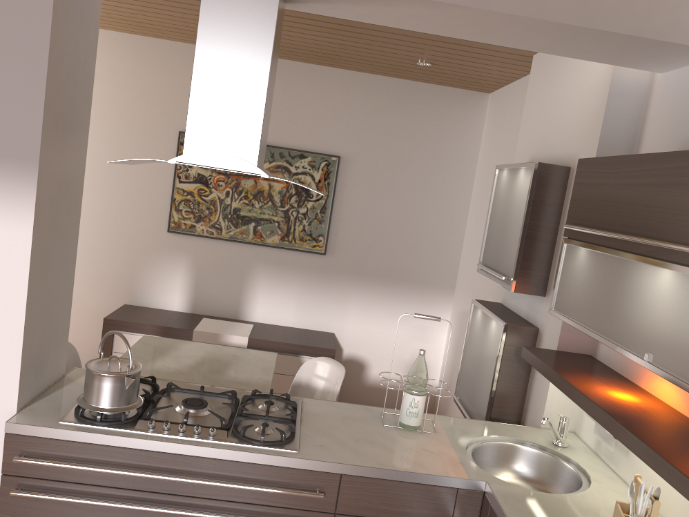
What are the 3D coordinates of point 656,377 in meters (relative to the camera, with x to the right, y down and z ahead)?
(1.09, 0.41, 2.14)

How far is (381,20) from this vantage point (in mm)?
2250

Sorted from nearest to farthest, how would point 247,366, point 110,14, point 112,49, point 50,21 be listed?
point 50,21 → point 247,366 → point 110,14 → point 112,49

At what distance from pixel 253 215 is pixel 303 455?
10.1 ft

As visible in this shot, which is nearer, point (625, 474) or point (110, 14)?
point (625, 474)

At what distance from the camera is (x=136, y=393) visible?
213cm

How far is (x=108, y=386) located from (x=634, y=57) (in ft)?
7.17

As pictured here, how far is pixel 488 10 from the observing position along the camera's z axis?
1.95 meters

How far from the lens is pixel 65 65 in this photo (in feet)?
6.65

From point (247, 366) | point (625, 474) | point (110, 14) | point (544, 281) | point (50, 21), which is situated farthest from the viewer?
point (110, 14)

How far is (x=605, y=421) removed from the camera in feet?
6.12

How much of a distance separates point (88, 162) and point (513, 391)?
367 centimetres

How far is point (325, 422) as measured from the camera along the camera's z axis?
236cm

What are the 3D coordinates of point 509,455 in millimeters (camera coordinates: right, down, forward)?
(670, 797, 2479)

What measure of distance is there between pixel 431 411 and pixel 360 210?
1.81m

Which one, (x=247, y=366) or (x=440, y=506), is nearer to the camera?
(x=440, y=506)

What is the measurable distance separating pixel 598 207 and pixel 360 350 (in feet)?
10.6

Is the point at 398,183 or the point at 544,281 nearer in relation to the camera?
the point at 544,281

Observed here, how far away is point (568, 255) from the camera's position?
7.48 ft

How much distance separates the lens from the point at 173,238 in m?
4.90

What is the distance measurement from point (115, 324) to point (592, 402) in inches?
137

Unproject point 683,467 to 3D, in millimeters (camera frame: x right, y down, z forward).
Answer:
(838, 518, 1515)

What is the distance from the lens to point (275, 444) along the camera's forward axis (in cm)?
208
